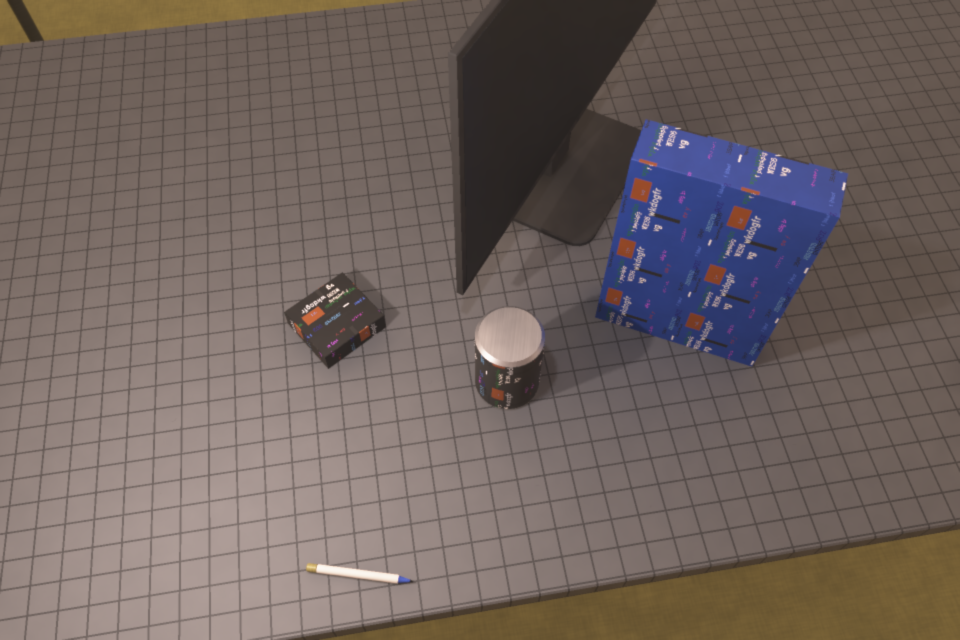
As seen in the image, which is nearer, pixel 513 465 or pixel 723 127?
pixel 513 465

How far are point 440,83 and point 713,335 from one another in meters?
0.549

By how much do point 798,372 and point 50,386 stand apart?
2.838 ft

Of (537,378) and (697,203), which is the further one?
(537,378)

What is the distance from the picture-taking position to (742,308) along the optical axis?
91.9cm

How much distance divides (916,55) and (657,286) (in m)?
0.664

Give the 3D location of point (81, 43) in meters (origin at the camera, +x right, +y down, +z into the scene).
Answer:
(-0.594, -0.412, 1.281)

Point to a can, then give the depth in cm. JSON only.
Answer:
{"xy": [508, 356], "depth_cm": 88.5}

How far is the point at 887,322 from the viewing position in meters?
1.036

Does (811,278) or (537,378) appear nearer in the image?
(537,378)

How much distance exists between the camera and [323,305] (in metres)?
1.011

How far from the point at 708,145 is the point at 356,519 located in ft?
1.703

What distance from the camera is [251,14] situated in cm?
237.5

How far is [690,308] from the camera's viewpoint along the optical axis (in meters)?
0.952

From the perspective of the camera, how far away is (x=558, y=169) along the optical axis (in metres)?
1.145

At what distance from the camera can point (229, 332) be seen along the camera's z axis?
1.026m

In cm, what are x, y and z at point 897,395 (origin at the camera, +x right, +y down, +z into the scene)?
(47.9, 8.7, 98.6)

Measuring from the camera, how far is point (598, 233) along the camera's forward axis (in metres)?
1.103
